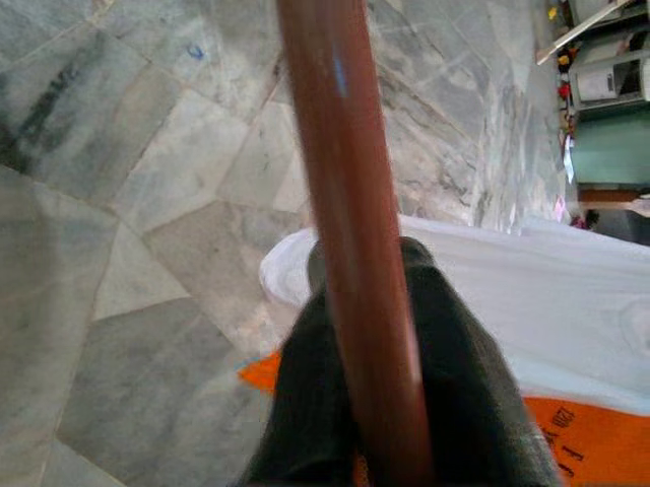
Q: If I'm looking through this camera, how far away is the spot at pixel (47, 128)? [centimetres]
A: 63.4 centimetres
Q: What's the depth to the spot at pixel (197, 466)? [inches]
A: 33.9 inches
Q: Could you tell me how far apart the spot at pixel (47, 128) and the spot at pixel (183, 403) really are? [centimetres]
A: 55.3 centimetres
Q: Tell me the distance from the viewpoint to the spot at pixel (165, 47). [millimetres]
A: 751 millimetres
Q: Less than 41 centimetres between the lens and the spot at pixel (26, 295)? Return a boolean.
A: false
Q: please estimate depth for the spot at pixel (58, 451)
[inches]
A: 26.8 inches
